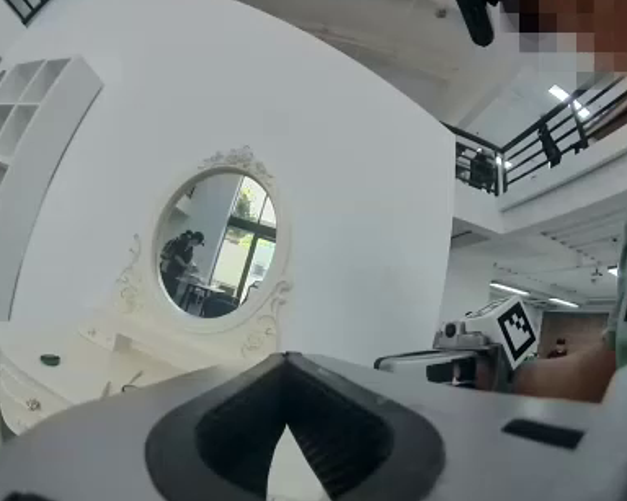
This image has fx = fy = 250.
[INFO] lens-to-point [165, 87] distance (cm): 93.5
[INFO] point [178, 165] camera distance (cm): 87.2
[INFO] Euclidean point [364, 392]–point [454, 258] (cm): 387.9
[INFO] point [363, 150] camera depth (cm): 99.1
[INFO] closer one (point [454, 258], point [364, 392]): point [364, 392]
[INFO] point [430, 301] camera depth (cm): 94.8
